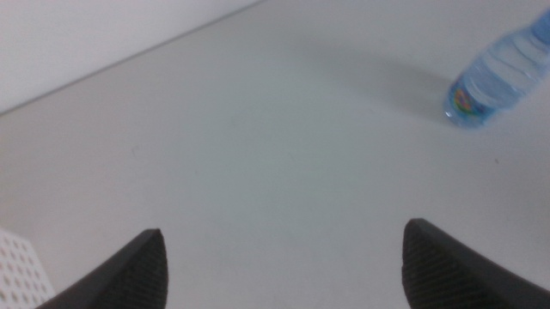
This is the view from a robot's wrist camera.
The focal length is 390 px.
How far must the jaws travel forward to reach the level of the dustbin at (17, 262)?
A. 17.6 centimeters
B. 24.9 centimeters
A.
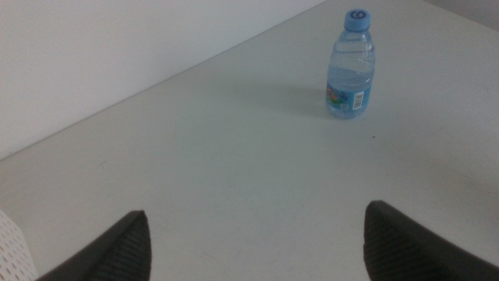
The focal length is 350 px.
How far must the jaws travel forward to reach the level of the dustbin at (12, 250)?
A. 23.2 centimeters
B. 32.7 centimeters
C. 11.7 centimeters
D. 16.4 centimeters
A.
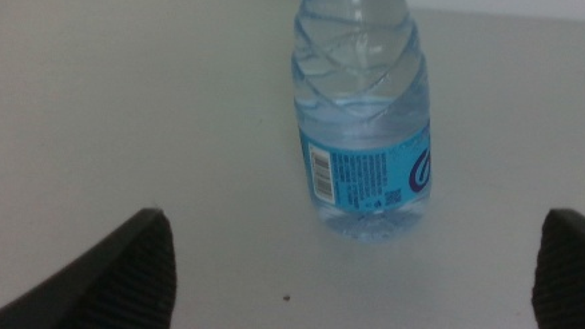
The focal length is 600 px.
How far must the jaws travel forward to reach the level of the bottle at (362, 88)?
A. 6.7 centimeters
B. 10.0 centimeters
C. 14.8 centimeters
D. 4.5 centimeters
C.
